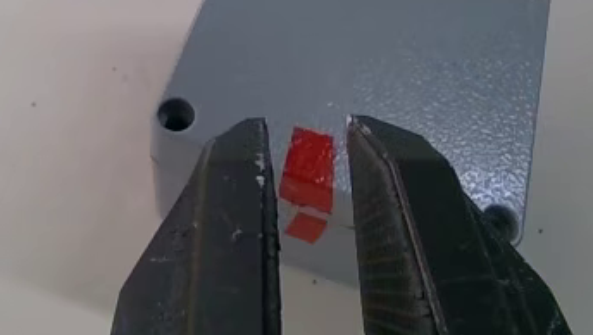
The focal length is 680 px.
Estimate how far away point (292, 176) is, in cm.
13.0
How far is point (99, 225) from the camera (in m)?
0.175
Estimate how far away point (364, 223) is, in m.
0.086
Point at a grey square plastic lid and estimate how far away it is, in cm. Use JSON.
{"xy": [337, 16], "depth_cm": 15.4}
